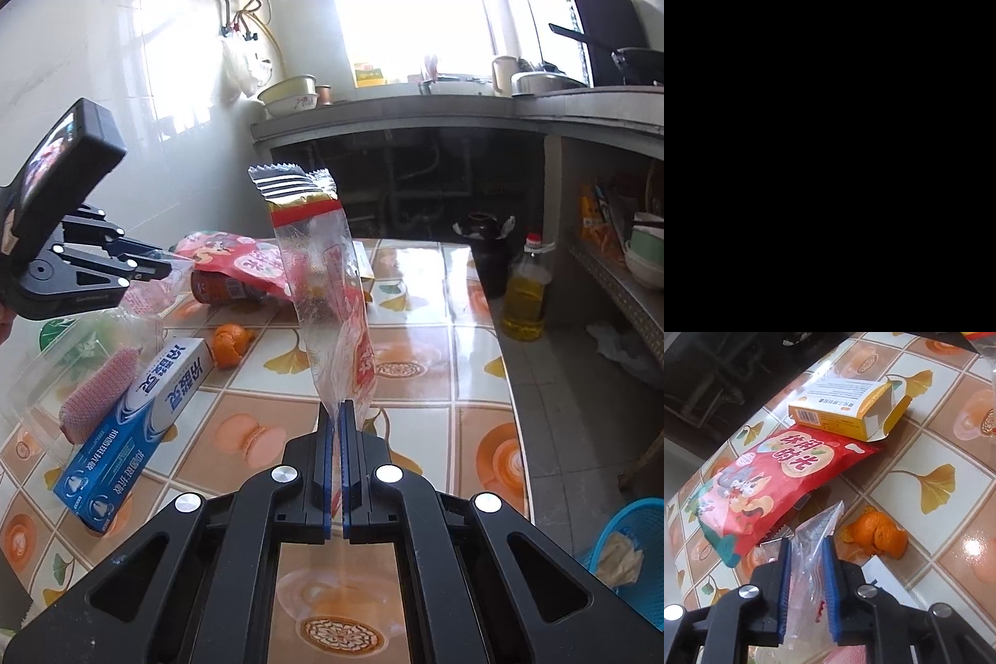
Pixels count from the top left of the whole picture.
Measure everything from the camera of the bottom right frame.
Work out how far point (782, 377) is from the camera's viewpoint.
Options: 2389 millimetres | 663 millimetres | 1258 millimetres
1258 millimetres
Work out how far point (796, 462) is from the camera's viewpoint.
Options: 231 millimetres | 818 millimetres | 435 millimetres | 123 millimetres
231 millimetres
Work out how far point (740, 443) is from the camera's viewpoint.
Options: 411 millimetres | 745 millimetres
411 millimetres
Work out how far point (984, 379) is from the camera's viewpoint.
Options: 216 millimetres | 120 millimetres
216 millimetres
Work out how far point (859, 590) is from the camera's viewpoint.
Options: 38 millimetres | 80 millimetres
80 millimetres
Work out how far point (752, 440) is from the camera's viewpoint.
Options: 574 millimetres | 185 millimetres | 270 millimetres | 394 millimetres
394 millimetres
